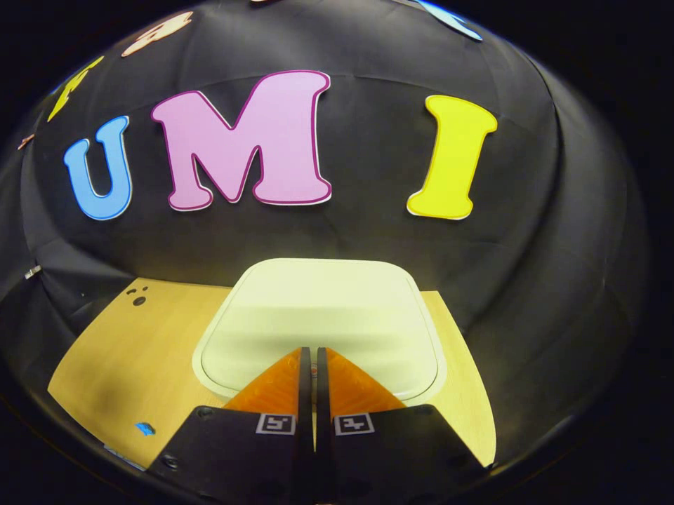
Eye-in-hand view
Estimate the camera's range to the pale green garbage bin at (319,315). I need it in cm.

19.5 centimeters.

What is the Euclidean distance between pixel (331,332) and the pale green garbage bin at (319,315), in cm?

2.3 centimeters.

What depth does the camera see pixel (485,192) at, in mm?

393 millimeters.

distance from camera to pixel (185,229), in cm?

43.6 centimeters.

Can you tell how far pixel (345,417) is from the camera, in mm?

63 millimeters.

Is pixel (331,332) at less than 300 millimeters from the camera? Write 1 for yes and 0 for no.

1

